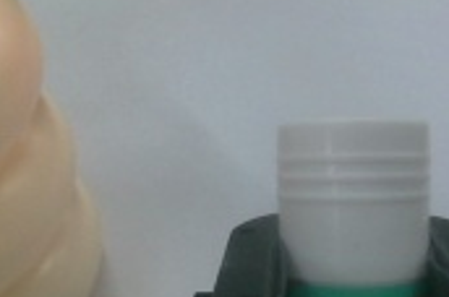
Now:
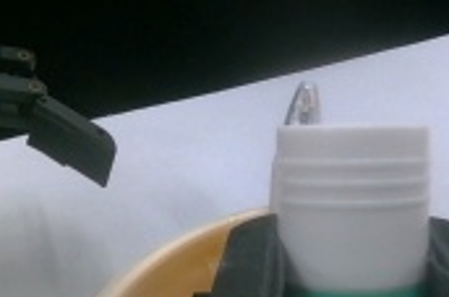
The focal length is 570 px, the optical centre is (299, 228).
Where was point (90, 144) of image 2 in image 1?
moved
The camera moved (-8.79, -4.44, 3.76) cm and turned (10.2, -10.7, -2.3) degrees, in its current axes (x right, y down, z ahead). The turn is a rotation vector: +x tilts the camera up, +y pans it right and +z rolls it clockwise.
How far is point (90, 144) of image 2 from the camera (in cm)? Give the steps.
Match in image 1: it moved, so can't triangulate
Depth by eye ≈ 23.7 cm
